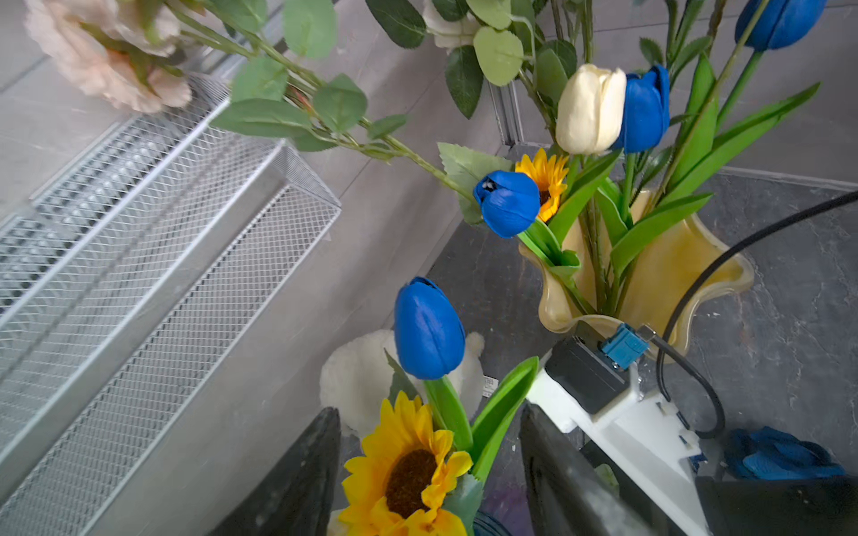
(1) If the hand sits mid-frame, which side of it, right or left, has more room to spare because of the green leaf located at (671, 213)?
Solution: left
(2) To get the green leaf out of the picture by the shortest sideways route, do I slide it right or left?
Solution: right
